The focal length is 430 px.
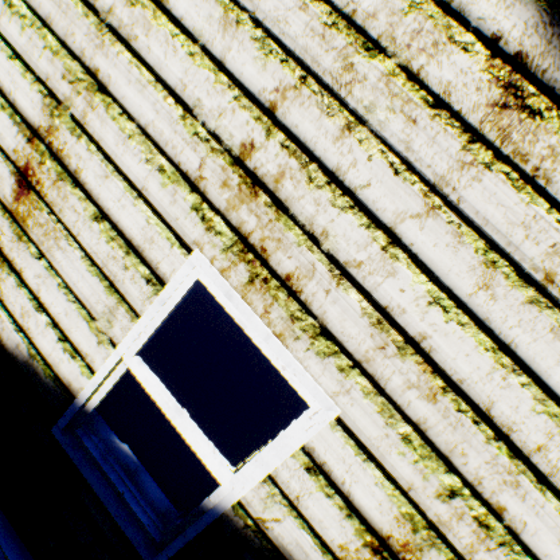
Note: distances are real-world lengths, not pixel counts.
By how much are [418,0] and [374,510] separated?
2137 millimetres

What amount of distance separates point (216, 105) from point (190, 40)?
335 millimetres

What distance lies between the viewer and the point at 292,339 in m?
2.00

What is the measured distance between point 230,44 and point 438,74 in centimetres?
94

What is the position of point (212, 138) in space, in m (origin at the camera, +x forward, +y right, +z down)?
(2.03, -0.31, -0.67)

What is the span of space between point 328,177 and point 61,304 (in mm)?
1768

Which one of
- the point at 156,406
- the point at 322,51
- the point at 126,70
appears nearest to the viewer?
the point at 322,51

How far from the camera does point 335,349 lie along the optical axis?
192 centimetres

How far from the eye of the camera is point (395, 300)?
5.84 ft

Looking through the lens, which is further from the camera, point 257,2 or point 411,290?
point 257,2

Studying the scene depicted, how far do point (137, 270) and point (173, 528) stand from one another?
1482mm

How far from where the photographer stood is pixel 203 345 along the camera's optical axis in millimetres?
5971

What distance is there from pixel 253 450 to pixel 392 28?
469cm

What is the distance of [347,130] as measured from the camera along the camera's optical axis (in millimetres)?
1771

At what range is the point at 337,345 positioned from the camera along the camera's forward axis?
191 centimetres

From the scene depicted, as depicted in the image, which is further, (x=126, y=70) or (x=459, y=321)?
(x=126, y=70)

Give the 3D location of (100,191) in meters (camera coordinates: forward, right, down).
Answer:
(2.35, -0.97, -0.48)

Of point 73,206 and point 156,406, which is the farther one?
point 156,406

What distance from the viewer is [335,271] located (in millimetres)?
1872

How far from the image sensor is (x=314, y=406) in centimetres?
199

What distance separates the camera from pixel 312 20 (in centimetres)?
177

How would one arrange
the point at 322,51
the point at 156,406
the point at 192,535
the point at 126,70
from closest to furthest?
the point at 322,51 < the point at 126,70 < the point at 192,535 < the point at 156,406

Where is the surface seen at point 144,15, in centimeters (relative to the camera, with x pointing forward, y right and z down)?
(210, -66, -129)
